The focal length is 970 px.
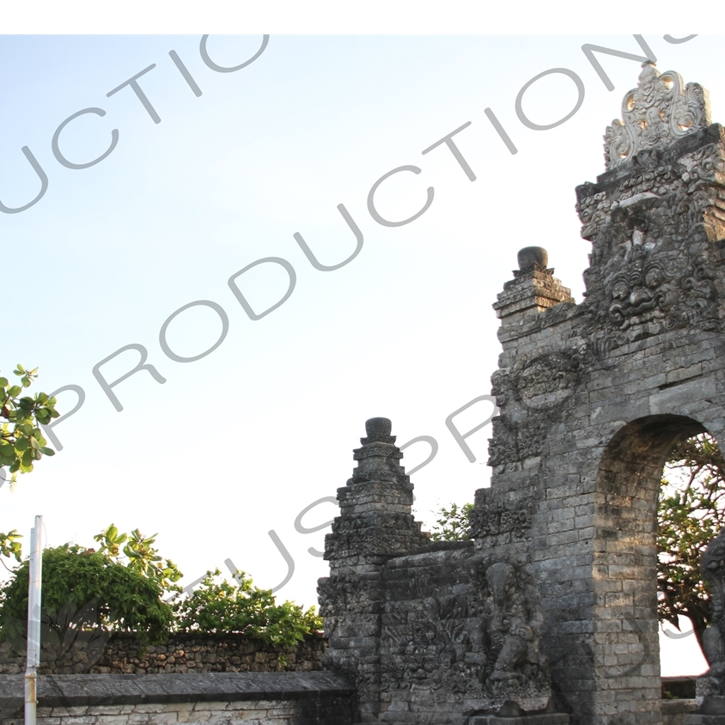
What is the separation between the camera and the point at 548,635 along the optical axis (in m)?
8.76

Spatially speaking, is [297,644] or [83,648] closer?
[83,648]

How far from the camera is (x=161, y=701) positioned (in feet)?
28.2

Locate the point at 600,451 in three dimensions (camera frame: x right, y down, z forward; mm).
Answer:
(2216, 824, 8884)

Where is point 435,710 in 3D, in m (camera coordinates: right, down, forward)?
(0.71, 3.44, 9.27)

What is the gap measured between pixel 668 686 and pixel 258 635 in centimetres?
710

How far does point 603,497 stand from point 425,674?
2.62 meters

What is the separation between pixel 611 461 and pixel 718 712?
300cm

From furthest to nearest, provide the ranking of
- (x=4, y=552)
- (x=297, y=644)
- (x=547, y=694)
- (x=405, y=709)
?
(x=297, y=644), (x=4, y=552), (x=405, y=709), (x=547, y=694)

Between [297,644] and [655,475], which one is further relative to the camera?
[297,644]

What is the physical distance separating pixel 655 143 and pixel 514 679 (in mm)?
5166

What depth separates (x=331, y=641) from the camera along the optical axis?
424 inches

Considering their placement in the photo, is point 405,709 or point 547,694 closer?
point 547,694

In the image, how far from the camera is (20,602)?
10247mm

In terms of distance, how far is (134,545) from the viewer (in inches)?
550

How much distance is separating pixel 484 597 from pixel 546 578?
688 mm

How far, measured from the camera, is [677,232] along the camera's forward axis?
876cm

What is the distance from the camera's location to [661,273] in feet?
28.5

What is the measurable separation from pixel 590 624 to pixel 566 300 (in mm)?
3596

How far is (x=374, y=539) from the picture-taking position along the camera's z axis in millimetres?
10685

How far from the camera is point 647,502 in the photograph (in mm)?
9257

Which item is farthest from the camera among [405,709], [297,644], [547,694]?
[297,644]

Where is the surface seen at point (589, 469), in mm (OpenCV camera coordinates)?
(2136, 1000, 8941)
